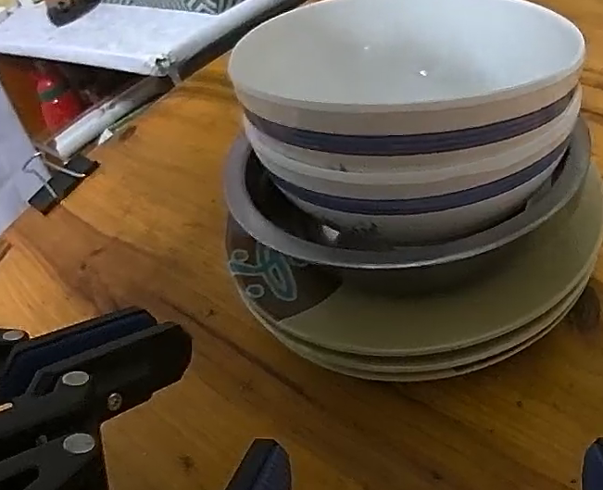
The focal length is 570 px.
Input: How much further away from here is pixel (521, 75) than pixel (407, 186)?
Output: The gap is 3.5 cm.
Input: Can you measure pixel (315, 394) to pixel (161, 131)?
Output: 23.4 cm
Input: 87 cm — is pixel (25, 196) closer than that to the camera?
Output: Nope
Input: Work out how far pixel (363, 302) is from the camera's viewpoint.
Output: About 18.7 cm.
Input: I want to know how far pixel (315, 394) is from the camera.
Output: Around 20.5 cm.
Input: Say the depth of pixel (208, 395).
Output: 21.7 cm from the camera.
